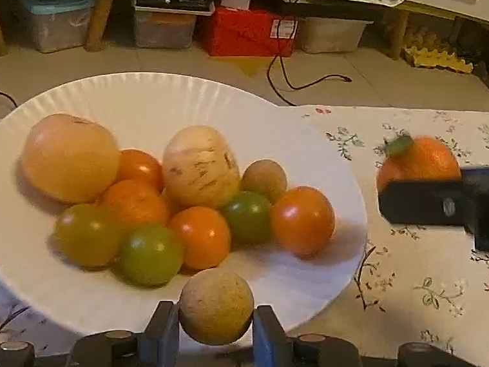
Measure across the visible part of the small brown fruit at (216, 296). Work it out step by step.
True size ≈ 2.6 cm
Opposite edges: (216, 267), (216, 346)
Apparent size = 346 - 267 = 79 px
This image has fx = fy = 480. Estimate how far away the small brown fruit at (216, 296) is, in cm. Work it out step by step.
Depth = focal length · true size / apparent size = 480 · 2.6 / 79 = 15.8 cm
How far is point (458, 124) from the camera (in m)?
0.439
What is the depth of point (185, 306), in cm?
15.2
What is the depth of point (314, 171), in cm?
28.7
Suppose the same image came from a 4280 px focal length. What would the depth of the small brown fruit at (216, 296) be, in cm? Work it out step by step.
Depth = focal length · true size / apparent size = 4280 · 2.6 / 79 = 140.9 cm
